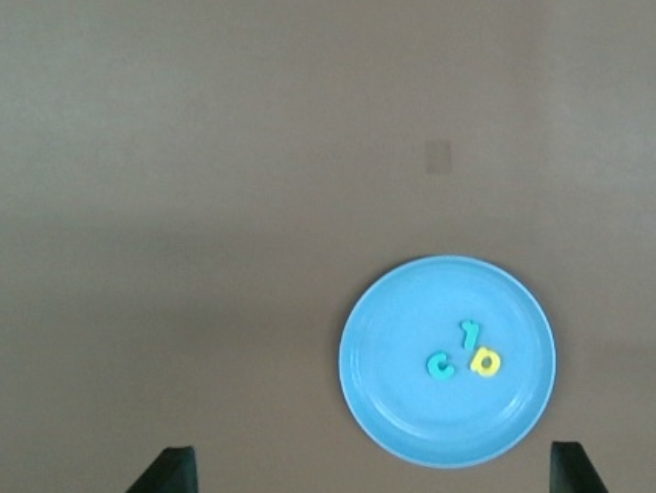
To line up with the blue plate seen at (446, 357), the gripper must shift right.
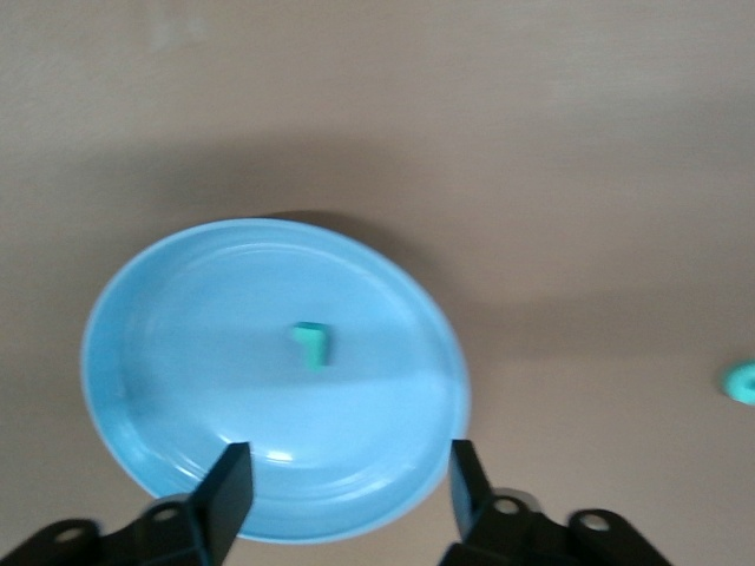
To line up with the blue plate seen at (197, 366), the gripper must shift left.
